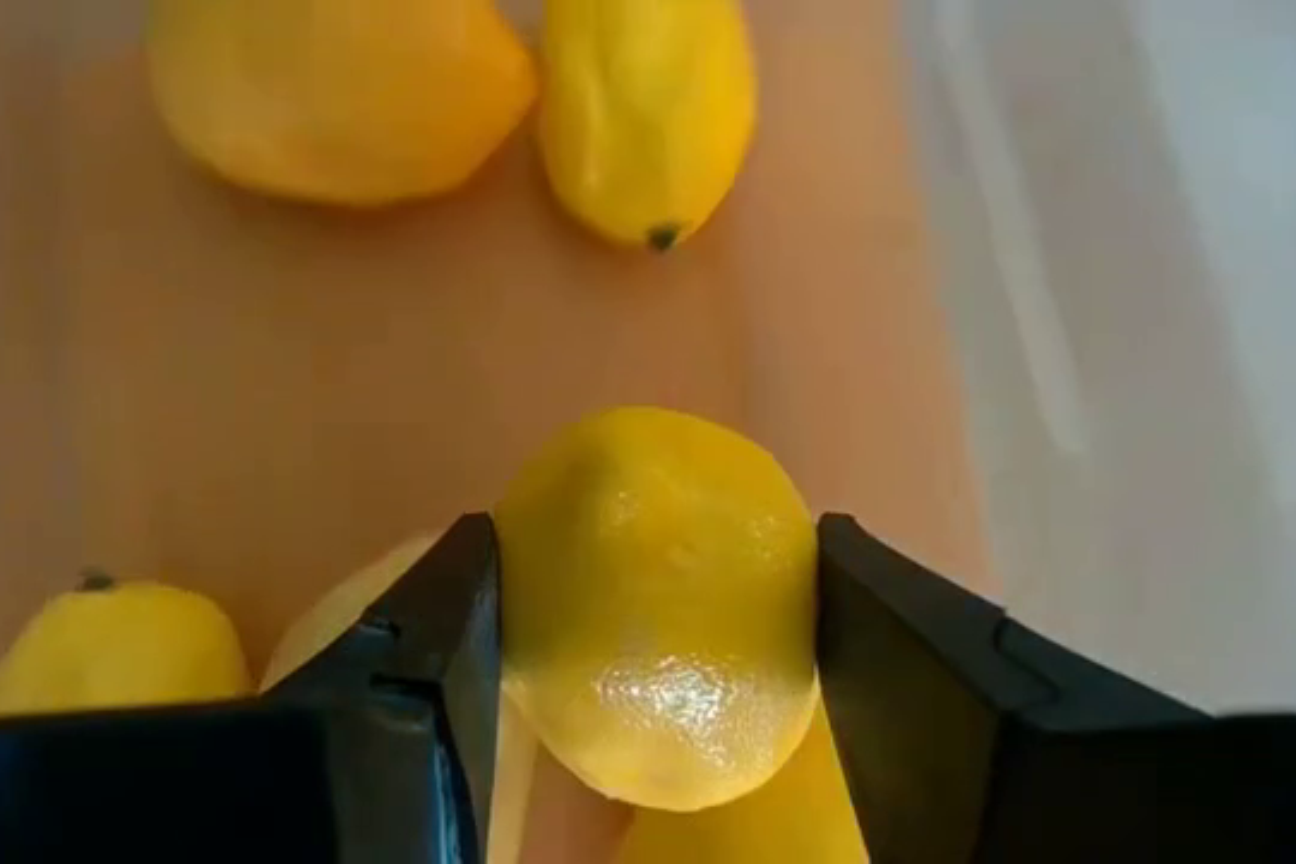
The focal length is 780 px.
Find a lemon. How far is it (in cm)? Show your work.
Pixel: (654, 517)
Edges: (655, 409), (655, 807)
Size in the image = 807 - 409 = 398 px
True size: about 5.2 cm
Depth = focal length * true size / size in the image = 780 * 5.2 / 398 = 10.2 cm
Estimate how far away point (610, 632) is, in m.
0.09
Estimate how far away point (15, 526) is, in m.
0.18
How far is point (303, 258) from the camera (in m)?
0.19
